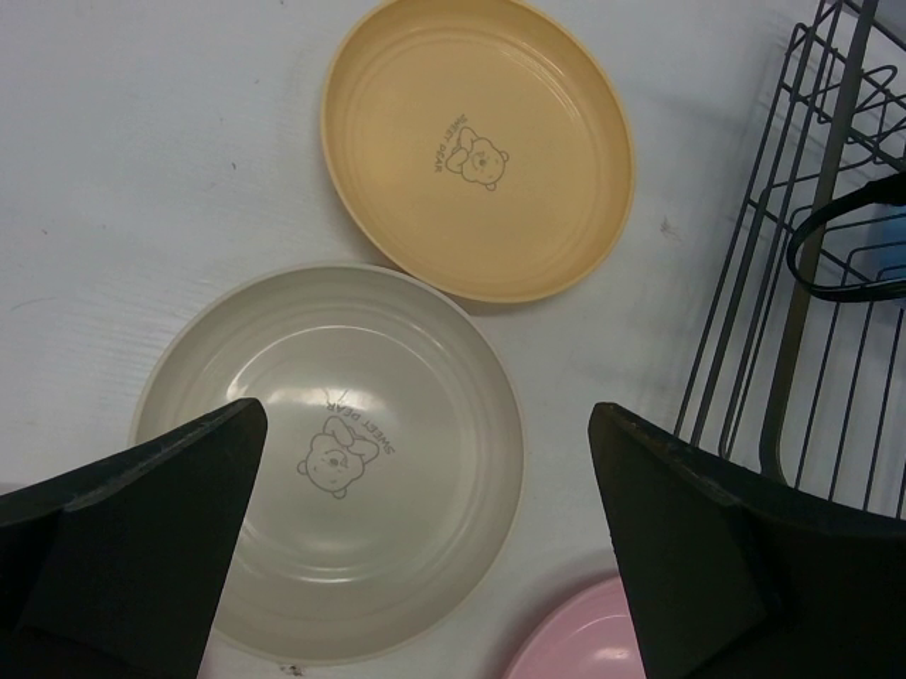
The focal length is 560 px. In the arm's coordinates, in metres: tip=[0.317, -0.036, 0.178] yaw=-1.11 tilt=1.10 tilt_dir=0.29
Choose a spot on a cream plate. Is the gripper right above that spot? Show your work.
Cream plate: at (327, 453)
Going straight down, the gripper lands at: (343, 433)
Gap right in the image ~ -0.008 m
Gap up in the image ~ -0.011 m
Image right, in the arm's axes = (cos(yaw), sin(yaw)) = (cos(-1.11), sin(-1.11)) = (0.445, -0.896)
Image up, in the arm's axes = (-sin(yaw), cos(yaw)) = (0.896, 0.445)
Move = gap right * image right + gap up * image up = -0.008 * (0.445, -0.896) + (-0.011) * (0.896, 0.445) = (-0.013, 0.002) m
New position = tip + move = (0.317, -0.036) + (-0.013, 0.002) = (0.304, -0.034) m
Distance to move = sqrt((-0.013)**2 + 0.002**2) = 0.013 m
Lined up (within 0.02 m)? 0.013 < 0.02, so yes
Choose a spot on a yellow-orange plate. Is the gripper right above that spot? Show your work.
Yellow-orange plate: at (474, 142)
Going straight down, the gripper lands at: (343, 433)
Gap right in the image ~ 0.074 m
Gap up in the image ~ 0.182 m
Image right, in the arm's axes = (cos(yaw), sin(yaw)) = (cos(-1.11), sin(-1.11)) = (0.445, -0.896)
Image up, in the arm's axes = (-sin(yaw), cos(yaw)) = (0.896, 0.445)
Move = gap right * image right + gap up * image up = 0.074 * (0.445, -0.896) + 0.182 * (0.896, 0.445) = (0.196, 0.015) m
New position = tip + move = (0.317, -0.036) + (0.196, 0.015) = (0.513, -0.021) m
Distance to move = sqrt(0.196**2 + 0.015**2) = 0.197 m
Lined up (within 0.02 m)? 0.197 >= 0.02, so no
